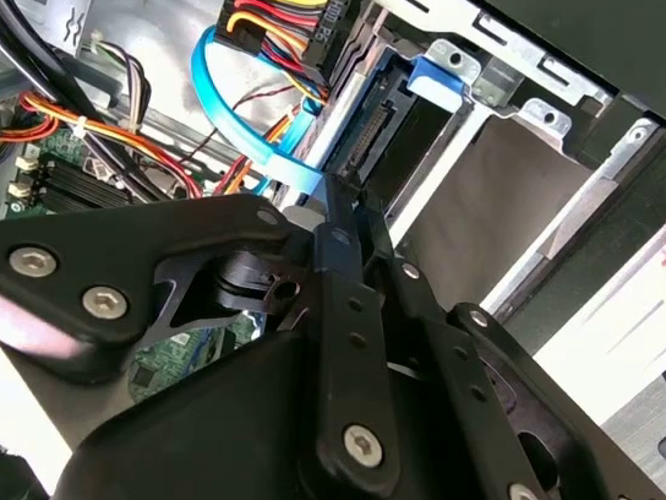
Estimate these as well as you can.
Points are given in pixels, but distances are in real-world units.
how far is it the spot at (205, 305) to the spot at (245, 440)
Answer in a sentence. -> They're about 0.050 m apart.
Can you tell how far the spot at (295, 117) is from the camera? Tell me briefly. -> Roughly 0.232 m from the viewpoint.
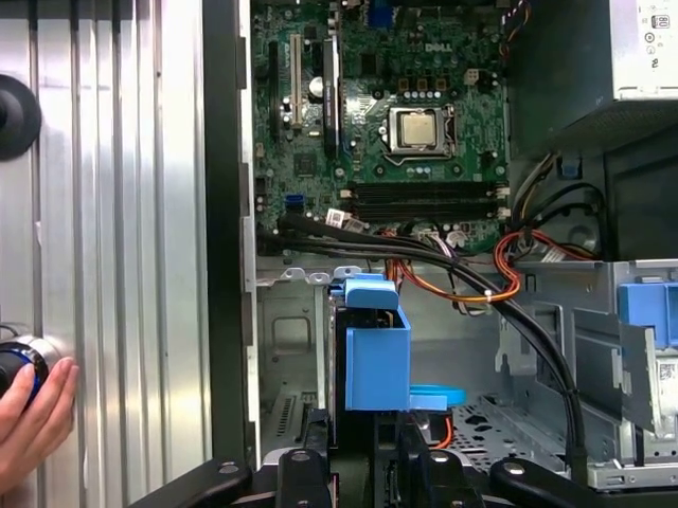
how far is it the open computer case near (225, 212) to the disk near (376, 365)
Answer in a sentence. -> They're about 0.149 m apart.
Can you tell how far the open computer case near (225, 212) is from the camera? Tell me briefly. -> Roughly 0.240 m from the viewpoint.
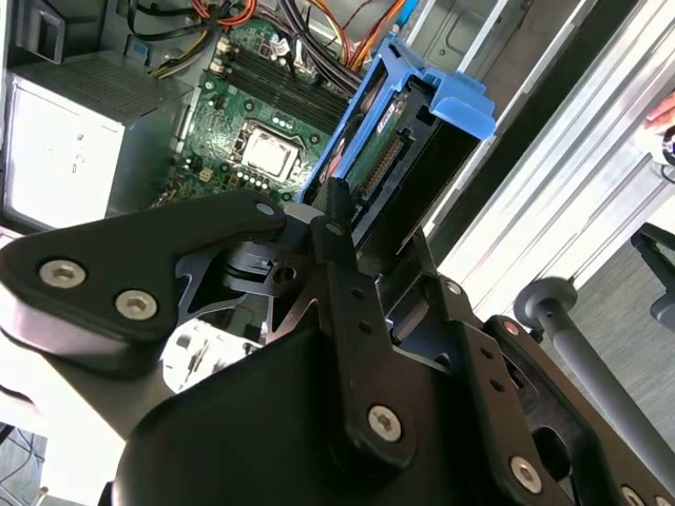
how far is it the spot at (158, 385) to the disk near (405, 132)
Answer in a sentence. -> They're about 0.100 m apart.
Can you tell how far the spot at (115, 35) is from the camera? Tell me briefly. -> Roughly 0.405 m from the viewpoint.
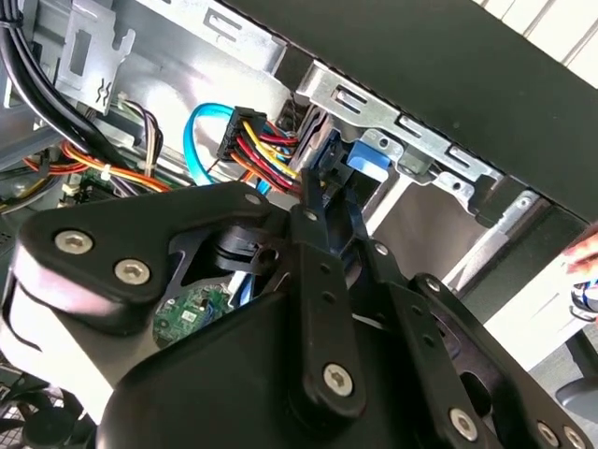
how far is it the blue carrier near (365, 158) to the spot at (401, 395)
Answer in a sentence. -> They're about 0.089 m apart.
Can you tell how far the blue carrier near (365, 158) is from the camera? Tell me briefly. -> Roughly 0.141 m from the viewpoint.
